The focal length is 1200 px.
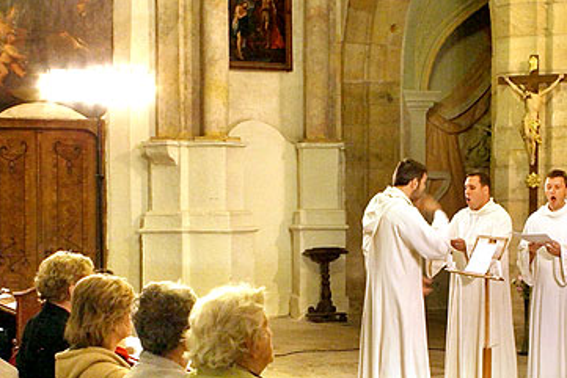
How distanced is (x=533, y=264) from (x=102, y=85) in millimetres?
6588

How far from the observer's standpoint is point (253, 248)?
14.3 m

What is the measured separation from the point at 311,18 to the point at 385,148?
1867 mm

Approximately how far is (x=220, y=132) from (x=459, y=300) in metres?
5.58

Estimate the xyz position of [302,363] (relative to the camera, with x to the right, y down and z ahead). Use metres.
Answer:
(0.18, 1.63, 11.23)

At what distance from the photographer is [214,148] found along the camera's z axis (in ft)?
45.0

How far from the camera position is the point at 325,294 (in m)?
14.3

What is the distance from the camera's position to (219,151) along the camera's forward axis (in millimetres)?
13710

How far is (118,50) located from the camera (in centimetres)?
1402

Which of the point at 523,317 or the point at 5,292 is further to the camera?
the point at 523,317

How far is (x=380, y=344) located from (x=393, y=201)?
3.05 ft

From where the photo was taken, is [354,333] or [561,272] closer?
[561,272]

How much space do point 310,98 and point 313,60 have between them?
46 centimetres

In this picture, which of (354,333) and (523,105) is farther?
(354,333)

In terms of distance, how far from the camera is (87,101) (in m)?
13.8

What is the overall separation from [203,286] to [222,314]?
10.2m

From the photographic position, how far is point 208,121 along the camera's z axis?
13717 mm

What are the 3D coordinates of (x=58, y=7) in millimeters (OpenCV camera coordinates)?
(-2563, -2078, 13747)

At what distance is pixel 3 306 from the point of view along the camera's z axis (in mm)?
8204

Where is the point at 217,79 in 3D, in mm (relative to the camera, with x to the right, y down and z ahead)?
(-752, -1252, 13728)

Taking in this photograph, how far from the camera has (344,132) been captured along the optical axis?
49.1 ft

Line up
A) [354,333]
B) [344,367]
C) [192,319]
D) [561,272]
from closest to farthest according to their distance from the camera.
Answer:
[192,319] < [561,272] < [344,367] < [354,333]

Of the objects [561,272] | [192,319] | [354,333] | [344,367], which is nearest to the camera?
[192,319]
